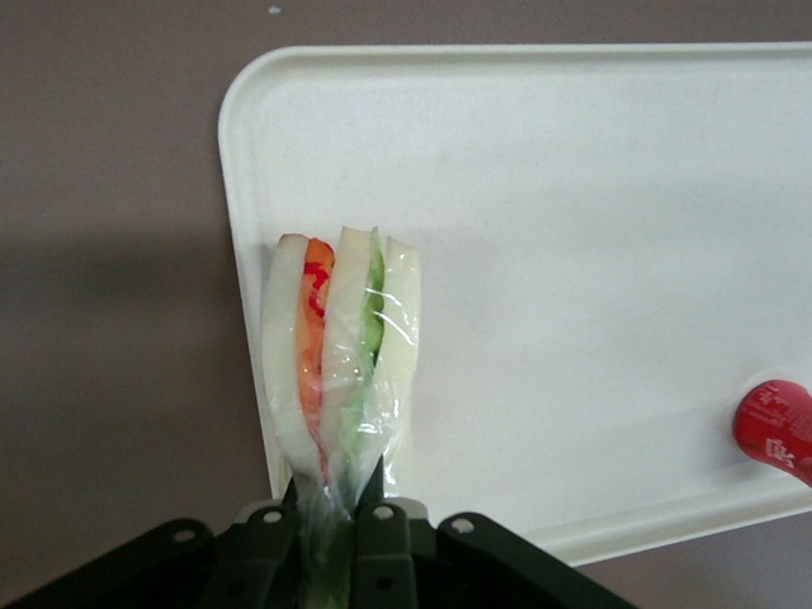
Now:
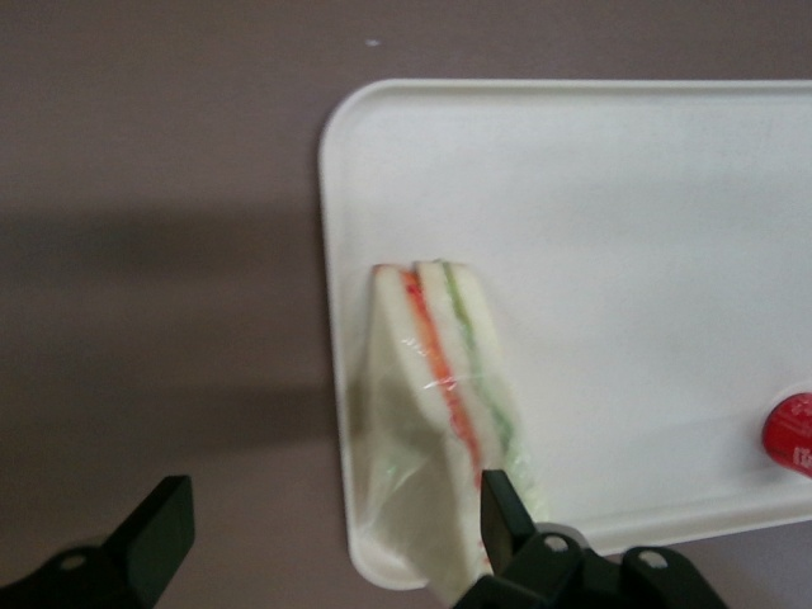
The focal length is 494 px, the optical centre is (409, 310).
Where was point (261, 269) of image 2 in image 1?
[164, 266]
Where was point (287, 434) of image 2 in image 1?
[207, 451]
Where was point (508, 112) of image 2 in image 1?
[431, 83]
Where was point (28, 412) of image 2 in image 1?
out of view
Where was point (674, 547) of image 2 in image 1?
[648, 554]
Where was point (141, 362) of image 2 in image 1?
[29, 376]
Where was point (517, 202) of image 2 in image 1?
[448, 182]
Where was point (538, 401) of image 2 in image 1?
[488, 401]
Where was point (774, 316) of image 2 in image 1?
[737, 298]
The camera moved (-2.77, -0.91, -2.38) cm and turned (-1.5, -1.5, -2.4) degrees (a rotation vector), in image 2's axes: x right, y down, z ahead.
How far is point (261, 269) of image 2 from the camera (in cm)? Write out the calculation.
Same point in image 1: (164, 266)
Lens distortion: small
Without the rotation = (164, 266) rotated by (1.5, 1.5, 2.4) degrees = (182, 244)
Shift in x = 182 - 261 = -79 px
Pixels from centre = 182 - 409 = -227 px
Depth = (focal length × move right - pixels from centre × move ahead) / shift = (494 × (-2.77) - (-227) × (-2.38)) / (-79) = (-1368.38 - 540.26) / (-79) = -1908.64 / (-79) = 24.2 cm
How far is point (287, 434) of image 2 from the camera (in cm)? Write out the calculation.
Same point in image 1: (207, 451)
Lens distortion: small
Without the rotation = (207, 451) rotated by (1.5, 1.5, 2.4) degrees = (218, 428)
Shift in x = 218 - 287 = -69 px
Pixels from centre = 218 - 409 = -191 px
Depth = (focal length × move right - pixels from centre × move ahead) / shift = (494 × (-2.77) - (-191) × (-2.38)) / (-69) = (-1368.38 - 454.58) / (-69) = -1822.96 / (-69) = 26.4 cm
